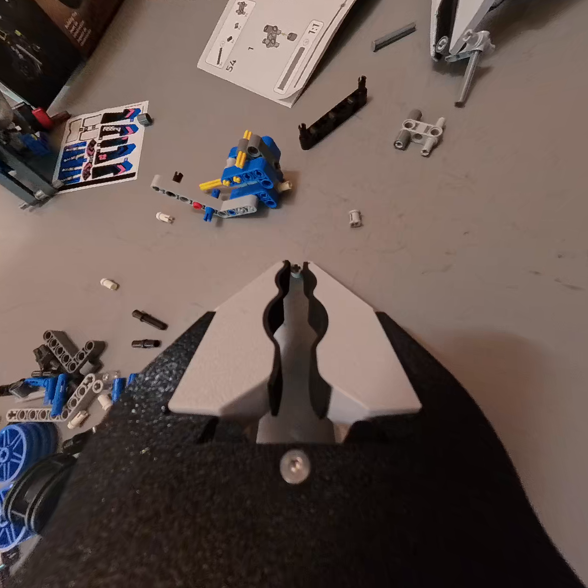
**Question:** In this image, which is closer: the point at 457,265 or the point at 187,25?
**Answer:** The point at 457,265, it seems.

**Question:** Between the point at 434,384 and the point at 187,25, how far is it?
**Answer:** Just about 13.5 inches.

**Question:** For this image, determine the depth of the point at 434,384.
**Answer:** 2.8 inches from the camera.

